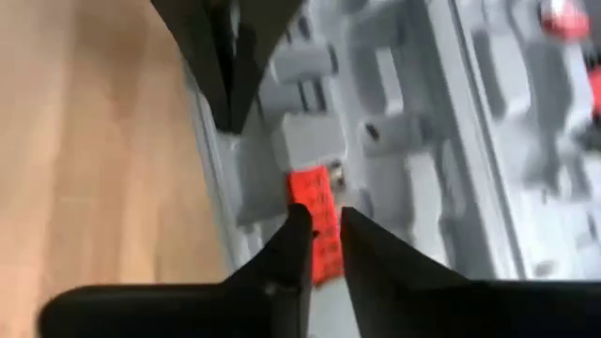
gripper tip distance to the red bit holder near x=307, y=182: 3.9 centimeters
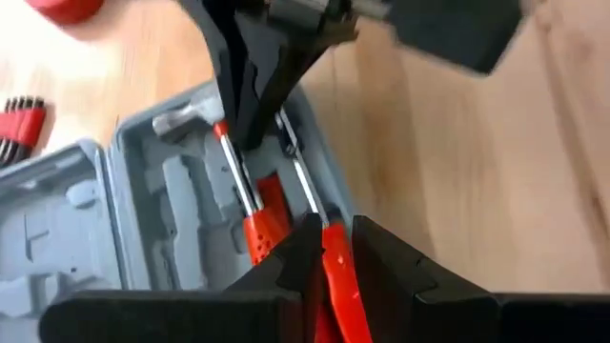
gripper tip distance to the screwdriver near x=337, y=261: 4.5 centimeters
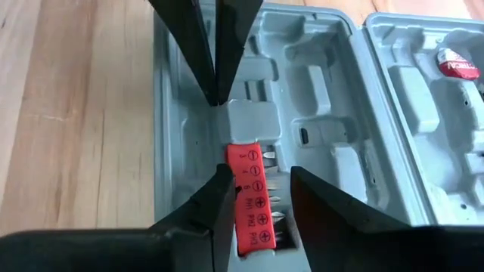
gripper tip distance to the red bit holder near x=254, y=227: 2.2 centimeters
